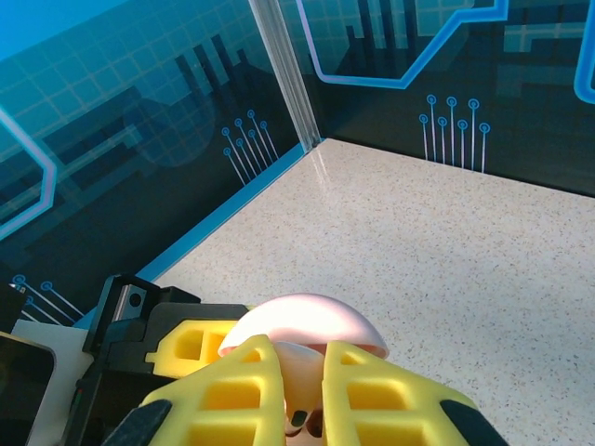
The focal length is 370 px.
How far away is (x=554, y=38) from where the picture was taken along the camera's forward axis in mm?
444

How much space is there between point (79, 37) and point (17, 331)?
23.83 inches

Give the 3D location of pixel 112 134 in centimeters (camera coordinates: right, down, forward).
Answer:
(-32.9, -16.4, 64.0)

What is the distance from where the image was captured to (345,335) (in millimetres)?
95

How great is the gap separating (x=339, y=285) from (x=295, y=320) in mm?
464

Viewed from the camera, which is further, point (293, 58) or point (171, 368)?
point (293, 58)

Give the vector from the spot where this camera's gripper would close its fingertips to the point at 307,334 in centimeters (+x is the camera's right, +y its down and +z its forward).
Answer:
(0.1, -0.6, 0.3)

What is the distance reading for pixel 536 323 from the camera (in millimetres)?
422

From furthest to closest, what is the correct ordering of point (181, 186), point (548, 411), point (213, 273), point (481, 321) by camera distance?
point (181, 186)
point (213, 273)
point (481, 321)
point (548, 411)

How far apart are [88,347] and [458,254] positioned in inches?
19.55

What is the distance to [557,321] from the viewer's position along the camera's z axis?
0.417 m

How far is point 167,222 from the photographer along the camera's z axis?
30.14 inches

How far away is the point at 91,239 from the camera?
26.52 inches

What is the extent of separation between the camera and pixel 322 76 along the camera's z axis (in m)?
0.779

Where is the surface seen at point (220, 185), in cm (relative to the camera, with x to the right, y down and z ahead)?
(-17.6, -9.3, 82.0)

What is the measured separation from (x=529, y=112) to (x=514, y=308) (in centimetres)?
28.3

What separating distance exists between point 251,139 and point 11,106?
1.436 feet

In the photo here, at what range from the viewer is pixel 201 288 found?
0.642m

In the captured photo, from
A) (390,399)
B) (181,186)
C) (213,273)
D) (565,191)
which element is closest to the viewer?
(390,399)

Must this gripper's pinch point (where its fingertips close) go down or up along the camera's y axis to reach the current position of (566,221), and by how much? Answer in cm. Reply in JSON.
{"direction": "up", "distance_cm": 4.2}

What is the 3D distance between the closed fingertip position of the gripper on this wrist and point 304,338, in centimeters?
0.6

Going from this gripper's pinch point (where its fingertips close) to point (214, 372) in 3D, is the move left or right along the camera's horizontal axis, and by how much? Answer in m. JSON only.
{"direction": "left", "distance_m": 0.019}

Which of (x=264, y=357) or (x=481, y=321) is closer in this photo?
(x=264, y=357)

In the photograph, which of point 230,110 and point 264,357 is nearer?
point 264,357

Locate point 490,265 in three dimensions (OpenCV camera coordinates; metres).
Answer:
(0.263, 0.053, 0.496)

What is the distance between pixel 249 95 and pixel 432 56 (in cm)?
39.0

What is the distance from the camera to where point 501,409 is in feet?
1.221
